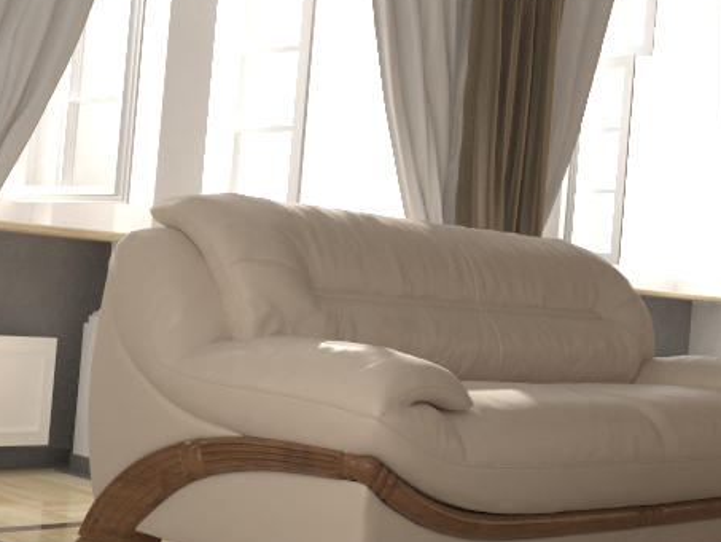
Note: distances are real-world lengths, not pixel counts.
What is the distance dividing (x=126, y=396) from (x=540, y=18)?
2.63m

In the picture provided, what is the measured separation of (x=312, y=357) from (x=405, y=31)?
2.16 m

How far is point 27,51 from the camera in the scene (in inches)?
146

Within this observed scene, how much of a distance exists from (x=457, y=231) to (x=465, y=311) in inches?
12.5

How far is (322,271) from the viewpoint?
351cm

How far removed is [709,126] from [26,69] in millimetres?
4908

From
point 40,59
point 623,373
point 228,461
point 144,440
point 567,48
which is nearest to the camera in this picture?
point 228,461

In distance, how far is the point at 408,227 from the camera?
3.91 metres

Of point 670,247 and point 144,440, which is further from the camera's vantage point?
point 670,247

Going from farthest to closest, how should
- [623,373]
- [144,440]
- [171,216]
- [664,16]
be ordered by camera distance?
[664,16]
[623,373]
[171,216]
[144,440]

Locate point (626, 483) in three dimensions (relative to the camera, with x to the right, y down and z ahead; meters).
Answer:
(0.63, 0.50, 3.39)

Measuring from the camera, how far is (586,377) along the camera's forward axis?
421 cm

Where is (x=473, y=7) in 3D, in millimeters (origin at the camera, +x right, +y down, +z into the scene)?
(397, -930, 4997)

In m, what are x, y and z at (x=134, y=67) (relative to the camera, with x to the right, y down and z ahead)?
(-0.68, -0.61, 4.18)

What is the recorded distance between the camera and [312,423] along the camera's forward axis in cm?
287

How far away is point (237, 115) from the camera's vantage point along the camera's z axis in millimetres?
4928

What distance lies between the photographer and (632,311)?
14.6ft

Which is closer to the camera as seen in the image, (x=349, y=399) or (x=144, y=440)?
(x=349, y=399)

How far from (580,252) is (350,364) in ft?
5.84

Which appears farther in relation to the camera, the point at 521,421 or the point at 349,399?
the point at 521,421

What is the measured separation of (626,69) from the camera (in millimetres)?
6196

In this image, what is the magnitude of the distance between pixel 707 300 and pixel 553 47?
2.54 meters

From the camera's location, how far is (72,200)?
4.41 meters
